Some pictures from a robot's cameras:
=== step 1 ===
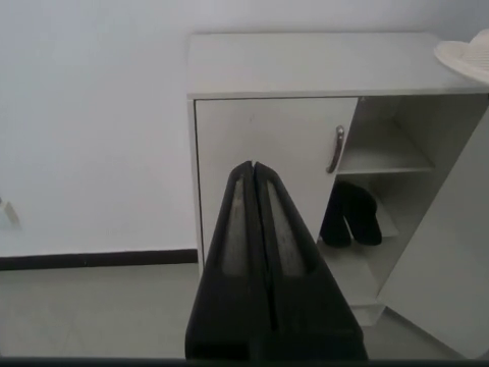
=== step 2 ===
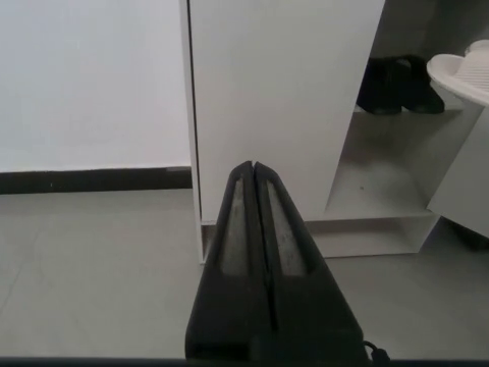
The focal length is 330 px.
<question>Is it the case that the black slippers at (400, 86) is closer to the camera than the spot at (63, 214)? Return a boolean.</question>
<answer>True</answer>
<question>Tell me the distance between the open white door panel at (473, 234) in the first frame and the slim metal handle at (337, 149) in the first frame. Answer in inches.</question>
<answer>They're about 16.6 inches apart.</answer>
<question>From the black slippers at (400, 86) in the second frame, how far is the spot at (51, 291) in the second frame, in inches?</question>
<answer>Straight line: 36.2 inches.</answer>
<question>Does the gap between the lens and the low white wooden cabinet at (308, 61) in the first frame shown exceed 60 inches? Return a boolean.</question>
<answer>False</answer>
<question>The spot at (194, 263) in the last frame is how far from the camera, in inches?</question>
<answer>The camera is 33.3 inches from the spot at (194, 263) in the last frame.</answer>
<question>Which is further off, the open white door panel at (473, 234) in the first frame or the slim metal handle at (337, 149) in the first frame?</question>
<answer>The open white door panel is farther.</answer>
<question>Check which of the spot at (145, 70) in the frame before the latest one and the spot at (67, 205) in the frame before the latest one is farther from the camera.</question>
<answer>The spot at (67, 205) in the frame before the latest one is further away.</answer>
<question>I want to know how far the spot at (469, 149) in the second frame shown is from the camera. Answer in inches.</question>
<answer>It's roughly 27.0 inches from the lens.</answer>
